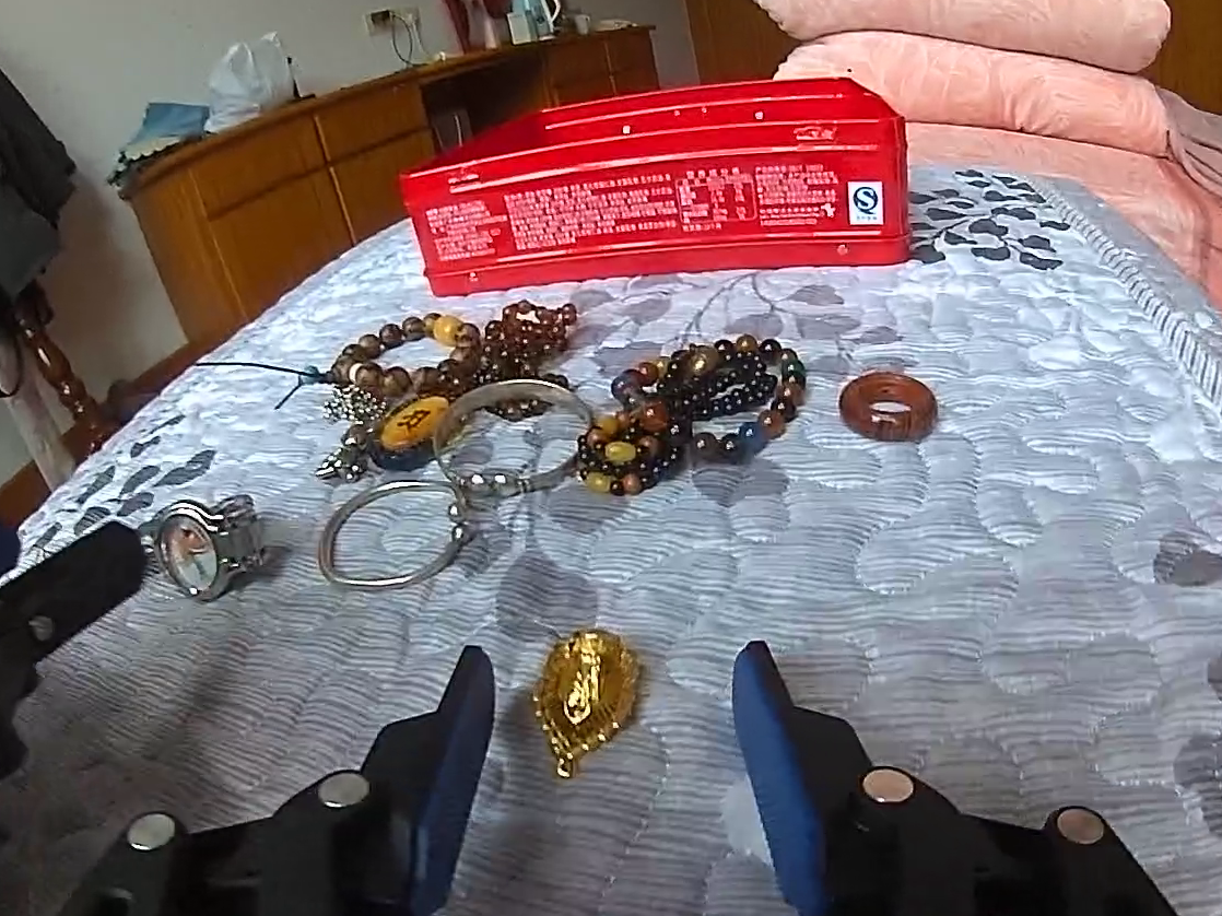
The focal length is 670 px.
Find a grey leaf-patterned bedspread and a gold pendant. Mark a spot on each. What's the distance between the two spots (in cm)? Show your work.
Grey leaf-patterned bedspread: at (1132, 589), depth ≈ 11.7 cm
Gold pendant: at (586, 692), depth ≈ 12.5 cm
Offset in the image plane ≈ 12.3 cm
Depth offset = 12.5 - 11.7 = 0.8 cm
Straight-line distance = sqrt(offset in the image plane^2 + depth offset^2) = sqrt(12.3^2 + 0.8^2) = 12.3 cm
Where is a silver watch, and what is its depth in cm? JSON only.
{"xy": [203, 544], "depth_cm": 17.1}
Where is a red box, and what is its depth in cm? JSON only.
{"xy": [719, 174], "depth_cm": 26.8}
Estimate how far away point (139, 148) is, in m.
1.185
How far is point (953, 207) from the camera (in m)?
0.334
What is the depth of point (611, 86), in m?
2.392
